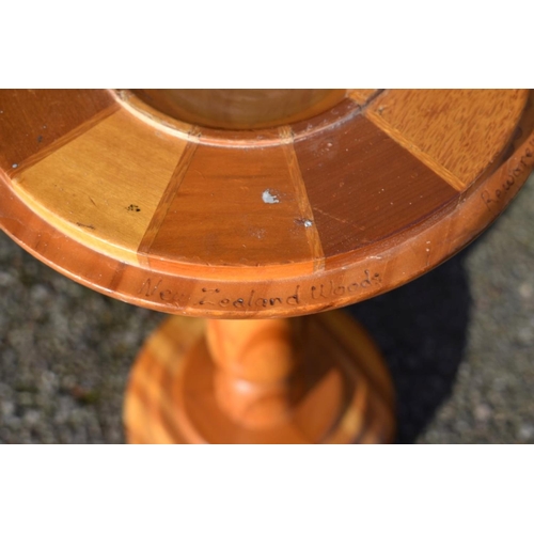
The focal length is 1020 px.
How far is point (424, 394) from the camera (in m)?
0.568
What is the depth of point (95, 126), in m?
0.375
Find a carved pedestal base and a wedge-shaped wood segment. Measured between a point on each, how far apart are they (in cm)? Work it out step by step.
Carved pedestal base: pixel (312, 413), depth ≈ 52.7 cm
Wedge-shaped wood segment: pixel (104, 183), depth ≈ 36.2 cm
Offset across the image ≈ 13.3 cm
Depth offset = 52.7 - 36.2 = 16.5 cm
Straight-line distance = sqrt(offset across the image^2 + depth offset^2) = sqrt(13.3^2 + 16.5^2) = 21.2 cm
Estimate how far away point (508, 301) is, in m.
0.595
